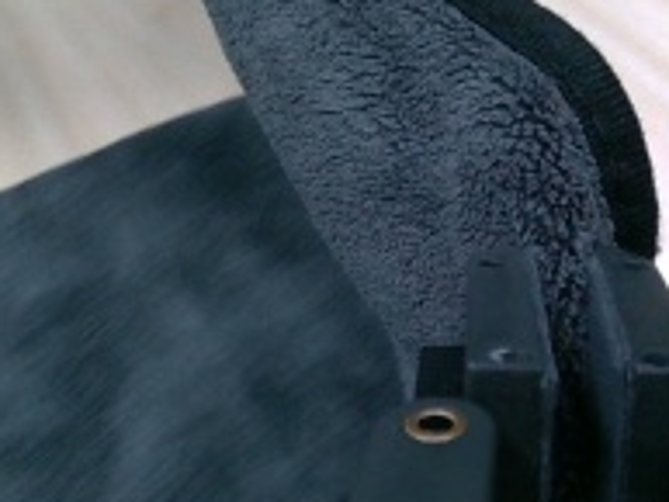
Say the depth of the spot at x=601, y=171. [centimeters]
It's about 8.9 centimeters away.

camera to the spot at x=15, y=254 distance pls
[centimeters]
Roughly 22.4 centimeters.

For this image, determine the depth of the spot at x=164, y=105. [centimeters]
Around 27.1 centimeters.

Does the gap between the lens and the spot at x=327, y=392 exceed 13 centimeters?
yes

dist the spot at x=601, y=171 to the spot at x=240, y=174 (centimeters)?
Around 15.4 centimeters.

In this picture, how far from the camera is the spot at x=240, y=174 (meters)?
0.230 meters.

